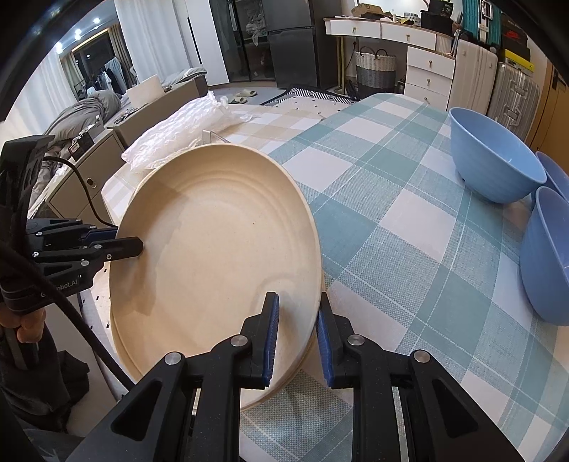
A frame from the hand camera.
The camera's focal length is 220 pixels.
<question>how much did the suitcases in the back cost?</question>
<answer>can't tell from the photo</answer>
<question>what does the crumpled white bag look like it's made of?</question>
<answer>thin plastic</answer>
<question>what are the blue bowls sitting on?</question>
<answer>a checkered tablecloth</answer>
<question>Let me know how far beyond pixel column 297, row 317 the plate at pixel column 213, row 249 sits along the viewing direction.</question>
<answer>4.3 cm.</answer>
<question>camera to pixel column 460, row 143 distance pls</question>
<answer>19.5 cm.</answer>
